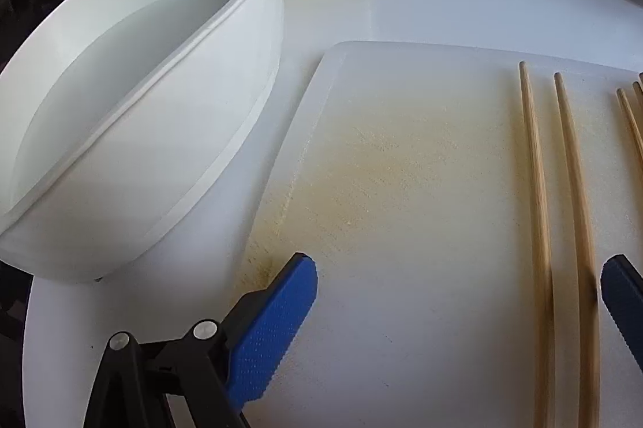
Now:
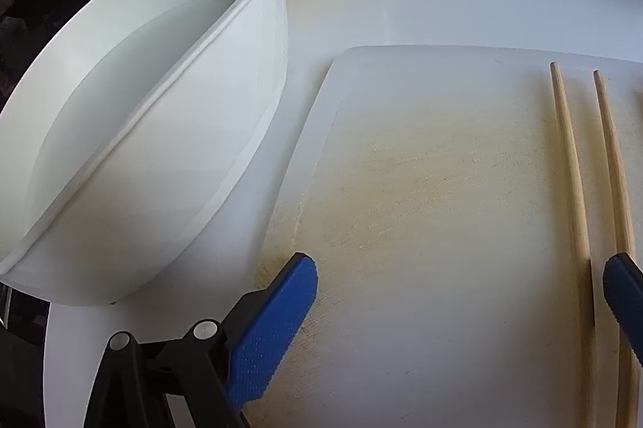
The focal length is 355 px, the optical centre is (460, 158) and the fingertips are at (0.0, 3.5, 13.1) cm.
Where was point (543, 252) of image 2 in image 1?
[508, 241]
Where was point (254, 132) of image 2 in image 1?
[248, 115]
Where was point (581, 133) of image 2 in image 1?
[545, 126]
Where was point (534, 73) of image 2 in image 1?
[506, 71]
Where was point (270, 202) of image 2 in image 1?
[262, 180]
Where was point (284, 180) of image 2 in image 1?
[276, 161]
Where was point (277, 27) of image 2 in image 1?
[275, 17]
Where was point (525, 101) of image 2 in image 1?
[497, 95]
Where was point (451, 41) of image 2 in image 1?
[433, 40]
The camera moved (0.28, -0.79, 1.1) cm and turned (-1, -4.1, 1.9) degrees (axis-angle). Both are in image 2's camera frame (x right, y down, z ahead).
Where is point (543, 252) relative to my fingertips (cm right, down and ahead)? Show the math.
Match in image 1: (508, 241)
Lens distortion: too large to triangulate
Estimated depth ≈ 12.0 cm
Right of the camera ≈ 2.9 cm
Down from the camera ≈ 3.3 cm
From the fingertips = (right, down, depth) − fingertips = (2.9, 3.3, 12.0) − (0.0, 3.5, 13.1) = (2.9, -0.2, -1.1) cm
Is that point where the fingertips would close? maybe
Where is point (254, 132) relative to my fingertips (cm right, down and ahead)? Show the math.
Match in image 1: (248, 115)
Lens distortion: too large to triangulate
Estimated depth ≈ 14.1 cm
Right of the camera ≈ -9.3 cm
Down from the camera ≈ -1.2 cm
From the fingertips = (right, down, depth) − fingertips = (-9.3, -1.2, 14.1) − (0.0, 3.5, 13.1) = (-9.3, -4.7, 1.0) cm
Is that point where the fingertips would close? no
